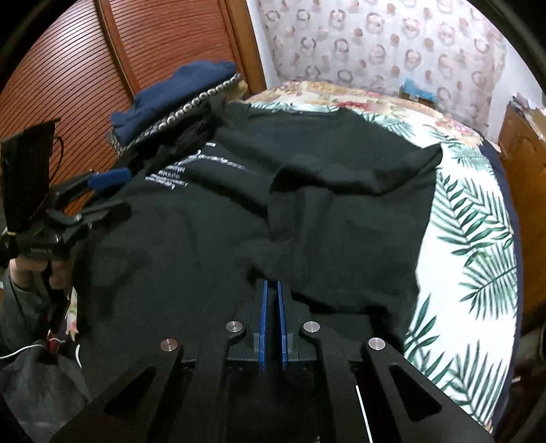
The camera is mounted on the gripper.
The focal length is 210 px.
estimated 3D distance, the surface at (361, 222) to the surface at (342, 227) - 0.6 in
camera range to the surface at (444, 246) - 5.4 in
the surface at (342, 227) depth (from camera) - 5.8 in
